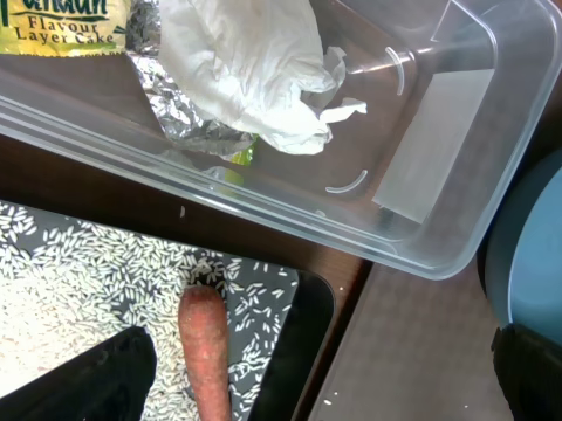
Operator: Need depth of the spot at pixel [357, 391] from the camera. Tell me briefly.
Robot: The depth of the spot at pixel [357, 391] is 29.3 centimeters.
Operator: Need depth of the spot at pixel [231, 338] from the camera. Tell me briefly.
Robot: The depth of the spot at pixel [231, 338] is 25.3 centimeters.
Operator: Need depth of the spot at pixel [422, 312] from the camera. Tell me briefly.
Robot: The depth of the spot at pixel [422, 312] is 29.2 centimeters.
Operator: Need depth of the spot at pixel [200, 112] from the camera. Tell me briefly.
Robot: The depth of the spot at pixel [200, 112] is 20.3 centimeters.
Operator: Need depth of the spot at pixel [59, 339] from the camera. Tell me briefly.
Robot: The depth of the spot at pixel [59, 339] is 22.5 centimeters.
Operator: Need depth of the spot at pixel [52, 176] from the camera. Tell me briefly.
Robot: The depth of the spot at pixel [52, 176] is 20.9 centimeters.
